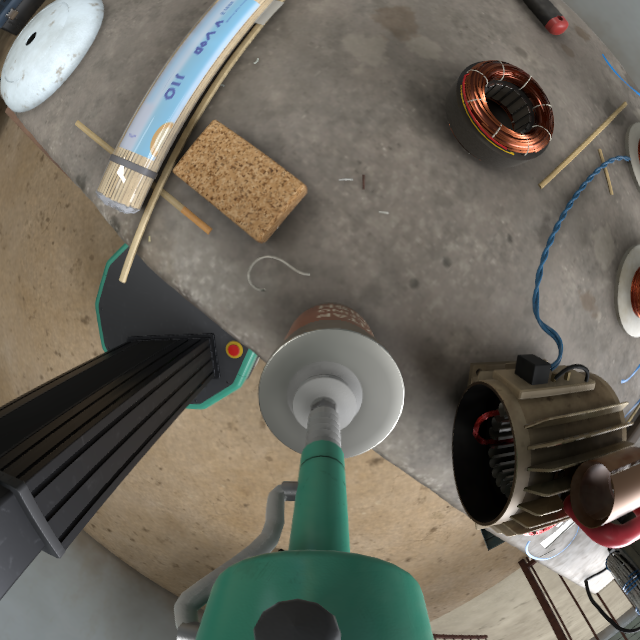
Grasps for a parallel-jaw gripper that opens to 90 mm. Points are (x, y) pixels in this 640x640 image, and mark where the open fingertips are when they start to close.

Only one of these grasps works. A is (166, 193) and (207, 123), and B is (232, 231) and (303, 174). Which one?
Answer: B

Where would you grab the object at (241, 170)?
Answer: [[213, 217], [271, 147]]

